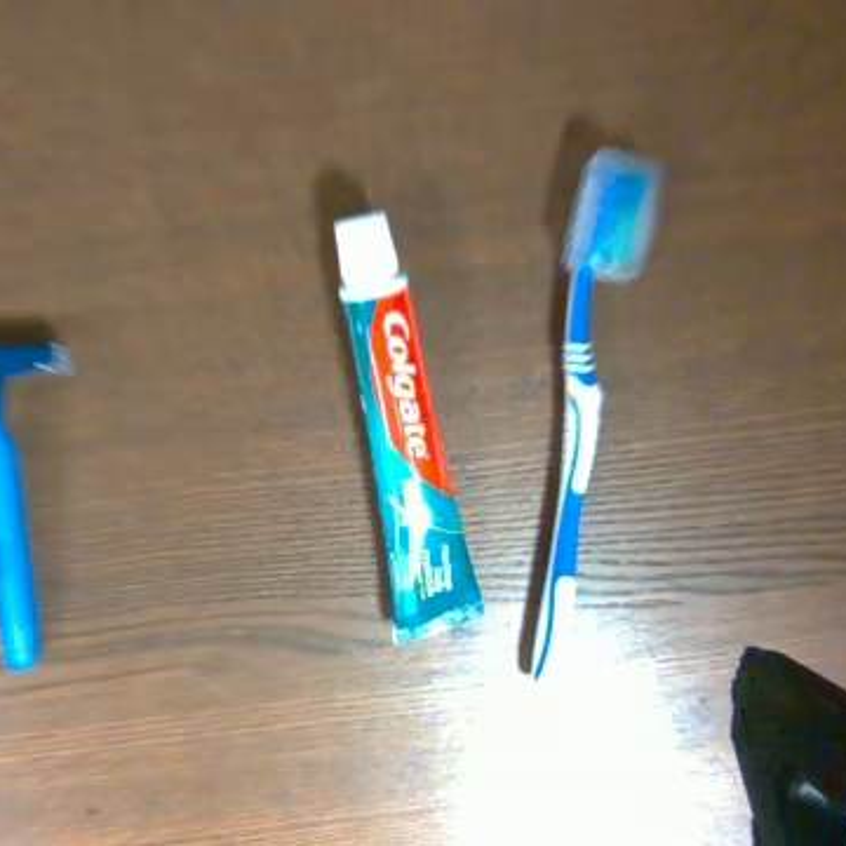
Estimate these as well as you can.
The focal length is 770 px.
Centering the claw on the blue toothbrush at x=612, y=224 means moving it 8.9 cm right and 2.8 cm up.
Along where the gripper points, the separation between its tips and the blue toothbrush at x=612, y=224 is 17.4 cm.
